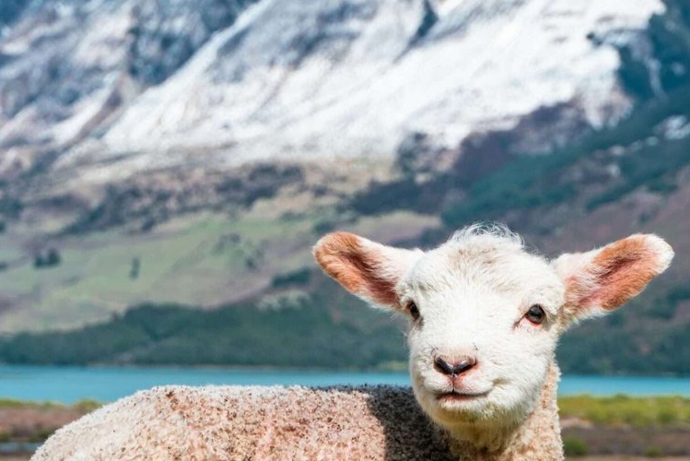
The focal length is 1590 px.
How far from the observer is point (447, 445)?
9.67 m

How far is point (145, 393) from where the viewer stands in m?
10.1

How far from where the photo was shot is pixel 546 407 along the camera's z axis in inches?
392

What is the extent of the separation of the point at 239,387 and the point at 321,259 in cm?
101

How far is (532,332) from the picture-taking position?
31.4ft

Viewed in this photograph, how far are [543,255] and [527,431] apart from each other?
131 cm

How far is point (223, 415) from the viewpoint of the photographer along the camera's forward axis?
9721 mm

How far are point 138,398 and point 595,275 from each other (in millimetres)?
3081

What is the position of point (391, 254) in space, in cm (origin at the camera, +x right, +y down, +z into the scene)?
(31, 16, 1037)

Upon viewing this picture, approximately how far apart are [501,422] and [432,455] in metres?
0.58

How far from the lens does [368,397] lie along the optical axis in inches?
403

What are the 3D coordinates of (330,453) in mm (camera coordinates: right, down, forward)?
(-89, 1346, 9568)

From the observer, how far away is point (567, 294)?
10260 millimetres

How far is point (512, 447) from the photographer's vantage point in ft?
31.5

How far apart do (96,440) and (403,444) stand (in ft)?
6.12

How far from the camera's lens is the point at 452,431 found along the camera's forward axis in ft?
31.2

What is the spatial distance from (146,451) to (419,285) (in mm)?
1933

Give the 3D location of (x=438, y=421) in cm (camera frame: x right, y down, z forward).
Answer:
(55, 111, 919)
